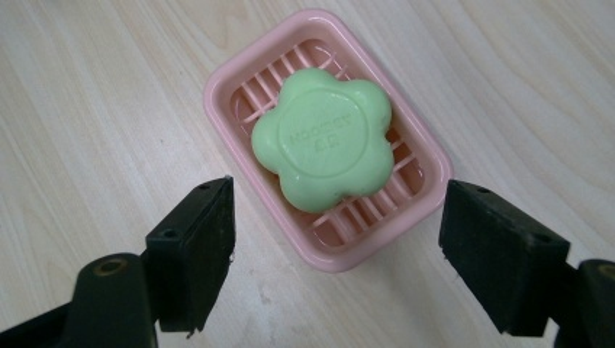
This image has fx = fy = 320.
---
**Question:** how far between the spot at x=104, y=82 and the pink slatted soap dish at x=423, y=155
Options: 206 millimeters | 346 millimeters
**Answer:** 206 millimeters

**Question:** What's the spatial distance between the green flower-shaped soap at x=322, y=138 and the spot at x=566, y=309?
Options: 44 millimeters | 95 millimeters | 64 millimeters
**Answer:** 95 millimeters

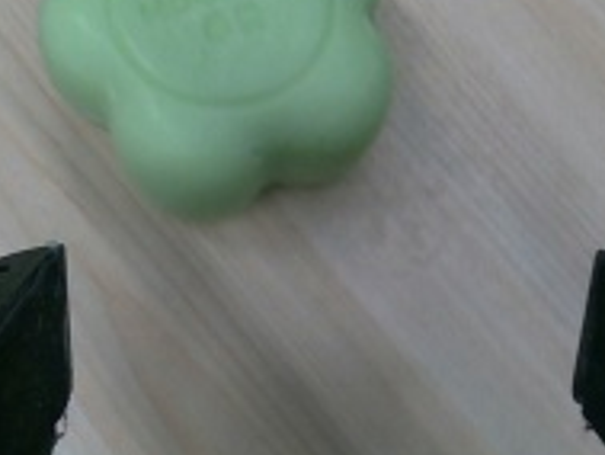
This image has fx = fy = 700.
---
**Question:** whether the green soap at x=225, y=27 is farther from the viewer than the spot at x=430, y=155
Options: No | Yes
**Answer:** No

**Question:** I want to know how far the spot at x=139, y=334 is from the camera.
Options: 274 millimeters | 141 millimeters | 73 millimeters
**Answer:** 141 millimeters

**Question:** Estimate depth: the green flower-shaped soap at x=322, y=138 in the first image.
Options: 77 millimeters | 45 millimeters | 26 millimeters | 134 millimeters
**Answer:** 134 millimeters

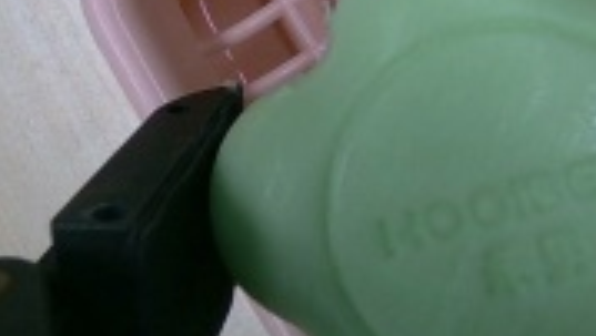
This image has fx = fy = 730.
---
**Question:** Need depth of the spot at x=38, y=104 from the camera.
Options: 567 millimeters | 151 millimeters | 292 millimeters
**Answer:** 151 millimeters

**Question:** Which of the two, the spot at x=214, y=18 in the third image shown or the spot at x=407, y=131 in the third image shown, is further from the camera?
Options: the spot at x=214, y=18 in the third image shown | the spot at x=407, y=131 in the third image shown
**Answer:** the spot at x=214, y=18 in the third image shown

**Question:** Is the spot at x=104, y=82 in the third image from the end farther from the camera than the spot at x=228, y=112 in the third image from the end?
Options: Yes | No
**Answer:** Yes

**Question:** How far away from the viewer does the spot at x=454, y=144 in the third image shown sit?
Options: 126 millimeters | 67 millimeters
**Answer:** 67 millimeters

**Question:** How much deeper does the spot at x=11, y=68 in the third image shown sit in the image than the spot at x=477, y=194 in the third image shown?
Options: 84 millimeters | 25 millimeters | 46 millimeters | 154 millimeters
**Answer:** 84 millimeters

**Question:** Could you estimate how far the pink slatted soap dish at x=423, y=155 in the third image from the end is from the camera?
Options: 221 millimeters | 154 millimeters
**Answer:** 154 millimeters

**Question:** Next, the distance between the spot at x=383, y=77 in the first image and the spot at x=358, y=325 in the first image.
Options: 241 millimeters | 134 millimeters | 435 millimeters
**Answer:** 134 millimeters

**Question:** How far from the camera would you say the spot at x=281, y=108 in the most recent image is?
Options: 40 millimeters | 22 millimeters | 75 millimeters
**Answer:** 75 millimeters

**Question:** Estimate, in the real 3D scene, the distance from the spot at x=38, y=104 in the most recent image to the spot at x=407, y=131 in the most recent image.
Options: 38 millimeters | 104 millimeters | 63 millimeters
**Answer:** 104 millimeters

